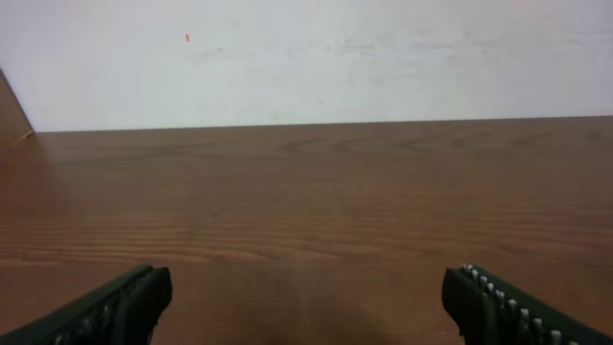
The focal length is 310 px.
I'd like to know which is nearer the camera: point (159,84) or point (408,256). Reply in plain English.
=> Point (408,256) is in front.
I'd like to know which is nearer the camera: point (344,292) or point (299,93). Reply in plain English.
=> Point (344,292) is in front.
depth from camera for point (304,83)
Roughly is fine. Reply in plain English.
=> Depth: 58 centimetres.
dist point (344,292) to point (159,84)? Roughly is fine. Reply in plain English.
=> My estimate is 51 centimetres.
